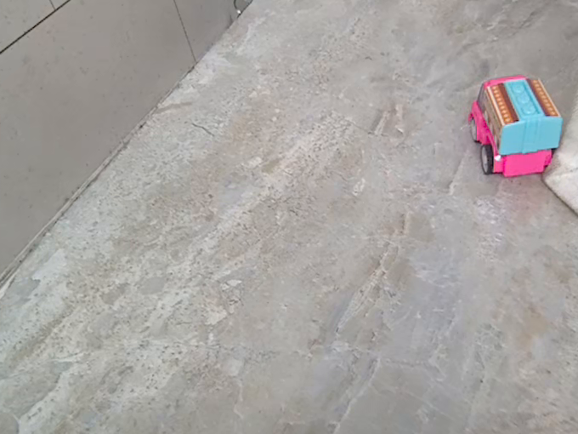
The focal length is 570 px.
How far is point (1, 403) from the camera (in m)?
0.213
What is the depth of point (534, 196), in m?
0.243
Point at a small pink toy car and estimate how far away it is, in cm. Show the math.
Location: (514, 118)
Endpoints: (509, 76), (523, 174)
Size in pixels = sqrt((523 - 509)**2 + (174 - 76)**2) = 99 px
Actual size ~ 4.0 cm
Depth = focal length * actual size / size in pixels = 570 * 4.0 / 99 = 23.0 cm
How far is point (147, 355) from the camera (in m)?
0.218
